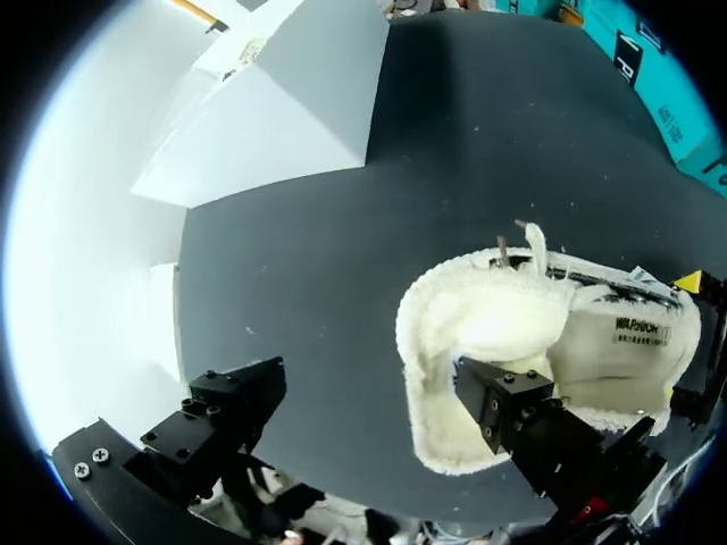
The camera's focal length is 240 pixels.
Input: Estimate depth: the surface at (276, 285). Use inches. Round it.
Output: 9 inches
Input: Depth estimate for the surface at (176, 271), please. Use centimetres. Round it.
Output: 33 centimetres
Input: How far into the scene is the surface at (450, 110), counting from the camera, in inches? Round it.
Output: 7 inches
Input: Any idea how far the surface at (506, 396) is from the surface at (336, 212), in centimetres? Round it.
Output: 19 centimetres
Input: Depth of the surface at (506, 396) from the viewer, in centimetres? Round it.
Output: 6 centimetres
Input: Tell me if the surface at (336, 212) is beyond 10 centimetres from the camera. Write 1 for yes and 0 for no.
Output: 1
